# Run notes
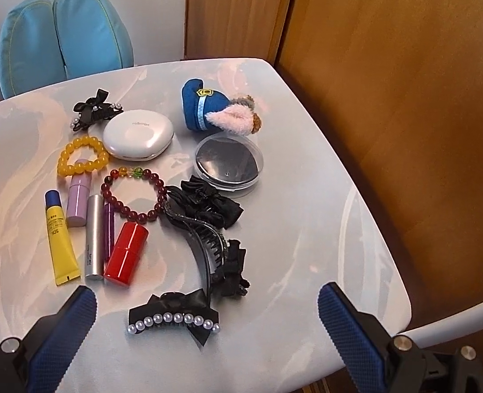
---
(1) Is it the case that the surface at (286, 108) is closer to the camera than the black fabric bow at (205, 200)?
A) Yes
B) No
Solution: B)
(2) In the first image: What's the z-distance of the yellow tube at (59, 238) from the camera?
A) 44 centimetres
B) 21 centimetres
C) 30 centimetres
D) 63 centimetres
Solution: B)
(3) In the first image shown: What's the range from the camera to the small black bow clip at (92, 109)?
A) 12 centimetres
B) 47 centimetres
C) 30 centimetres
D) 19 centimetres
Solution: C)
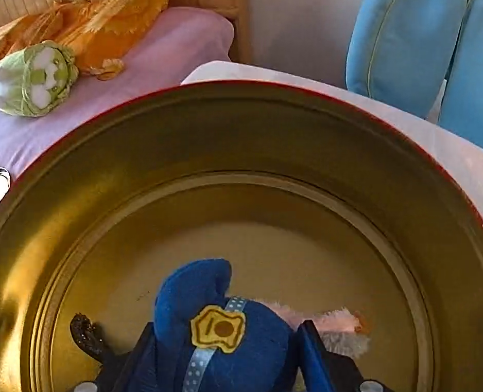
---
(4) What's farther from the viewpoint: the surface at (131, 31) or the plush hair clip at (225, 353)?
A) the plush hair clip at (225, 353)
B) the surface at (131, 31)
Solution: B)
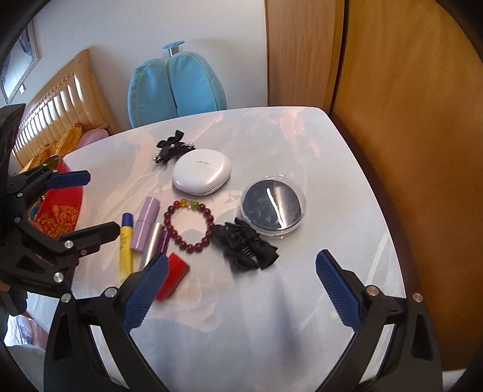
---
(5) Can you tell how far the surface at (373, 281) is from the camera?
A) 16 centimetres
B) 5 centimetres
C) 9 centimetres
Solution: A)
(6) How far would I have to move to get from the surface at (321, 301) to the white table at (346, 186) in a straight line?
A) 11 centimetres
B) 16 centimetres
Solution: B)
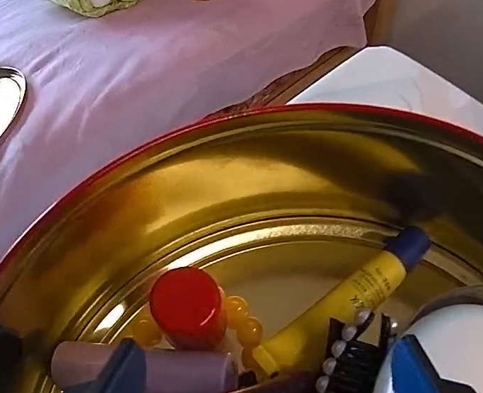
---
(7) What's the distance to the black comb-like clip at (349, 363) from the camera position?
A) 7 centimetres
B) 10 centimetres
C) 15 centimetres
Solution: C)
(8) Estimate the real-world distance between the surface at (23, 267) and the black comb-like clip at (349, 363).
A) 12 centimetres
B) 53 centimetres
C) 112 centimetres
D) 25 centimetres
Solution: A)
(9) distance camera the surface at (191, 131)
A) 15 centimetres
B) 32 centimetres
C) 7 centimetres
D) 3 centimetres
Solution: A)
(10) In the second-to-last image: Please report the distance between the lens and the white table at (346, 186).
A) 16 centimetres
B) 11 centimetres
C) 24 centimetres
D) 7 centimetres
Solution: C)
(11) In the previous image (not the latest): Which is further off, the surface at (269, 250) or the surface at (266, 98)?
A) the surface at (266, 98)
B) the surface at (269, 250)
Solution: A)
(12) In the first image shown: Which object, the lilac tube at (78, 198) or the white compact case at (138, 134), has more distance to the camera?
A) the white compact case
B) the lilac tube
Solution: A)
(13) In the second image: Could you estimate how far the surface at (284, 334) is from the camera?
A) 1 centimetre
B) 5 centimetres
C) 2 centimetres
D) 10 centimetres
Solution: D)
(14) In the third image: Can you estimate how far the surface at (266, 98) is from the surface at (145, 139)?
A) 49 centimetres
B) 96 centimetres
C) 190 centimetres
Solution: B)
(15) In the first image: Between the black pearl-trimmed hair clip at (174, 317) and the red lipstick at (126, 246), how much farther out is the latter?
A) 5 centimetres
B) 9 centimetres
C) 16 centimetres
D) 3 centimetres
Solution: D)
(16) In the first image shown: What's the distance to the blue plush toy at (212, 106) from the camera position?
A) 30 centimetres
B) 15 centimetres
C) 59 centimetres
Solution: A)
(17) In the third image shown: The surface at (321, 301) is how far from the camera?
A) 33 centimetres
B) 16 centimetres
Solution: B)
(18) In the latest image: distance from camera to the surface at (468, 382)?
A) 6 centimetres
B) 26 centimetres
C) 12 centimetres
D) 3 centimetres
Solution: C)
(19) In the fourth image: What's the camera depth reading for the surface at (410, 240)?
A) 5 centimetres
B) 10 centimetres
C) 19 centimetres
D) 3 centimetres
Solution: C)
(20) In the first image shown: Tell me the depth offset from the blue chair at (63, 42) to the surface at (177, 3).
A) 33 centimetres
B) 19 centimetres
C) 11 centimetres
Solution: A)
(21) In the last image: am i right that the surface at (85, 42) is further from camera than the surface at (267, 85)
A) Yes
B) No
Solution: B)
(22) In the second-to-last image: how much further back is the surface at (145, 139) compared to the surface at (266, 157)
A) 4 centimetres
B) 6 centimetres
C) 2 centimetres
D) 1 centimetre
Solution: B)
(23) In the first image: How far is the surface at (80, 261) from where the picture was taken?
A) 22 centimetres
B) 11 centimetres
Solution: A)
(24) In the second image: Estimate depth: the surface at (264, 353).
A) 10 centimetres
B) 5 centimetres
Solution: A)
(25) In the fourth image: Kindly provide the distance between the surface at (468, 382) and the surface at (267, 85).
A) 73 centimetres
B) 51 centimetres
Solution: A)
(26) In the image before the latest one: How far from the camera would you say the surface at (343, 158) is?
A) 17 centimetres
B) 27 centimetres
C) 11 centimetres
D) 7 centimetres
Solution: B)
